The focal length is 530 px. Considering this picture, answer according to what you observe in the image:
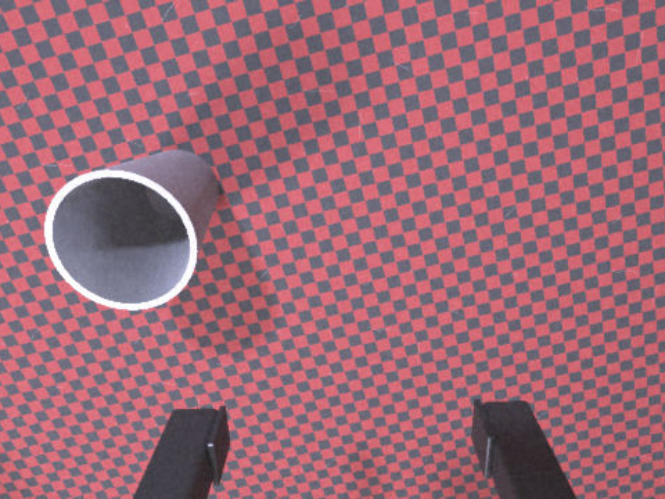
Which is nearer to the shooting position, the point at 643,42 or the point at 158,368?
the point at 643,42

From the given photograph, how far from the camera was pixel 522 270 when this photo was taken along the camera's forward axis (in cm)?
35.1

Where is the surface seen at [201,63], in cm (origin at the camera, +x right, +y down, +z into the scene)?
(-7.5, -10.7, 30.4)

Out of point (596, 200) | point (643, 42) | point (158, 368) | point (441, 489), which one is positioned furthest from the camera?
point (441, 489)

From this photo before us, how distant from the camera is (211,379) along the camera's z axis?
1.260ft

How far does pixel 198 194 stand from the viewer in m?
0.270

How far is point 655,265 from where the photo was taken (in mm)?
349

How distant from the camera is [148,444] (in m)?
0.406

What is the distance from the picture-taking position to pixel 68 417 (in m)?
0.397

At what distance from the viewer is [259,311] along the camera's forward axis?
363 millimetres

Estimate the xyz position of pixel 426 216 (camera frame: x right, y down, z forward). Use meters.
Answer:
(0.060, -0.021, 0.337)

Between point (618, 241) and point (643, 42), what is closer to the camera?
point (643, 42)

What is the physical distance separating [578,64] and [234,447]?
0.354 metres

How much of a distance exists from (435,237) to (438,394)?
124mm

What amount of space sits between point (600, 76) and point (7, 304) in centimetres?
40.5

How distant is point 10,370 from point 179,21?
272 millimetres

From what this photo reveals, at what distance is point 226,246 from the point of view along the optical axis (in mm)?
346
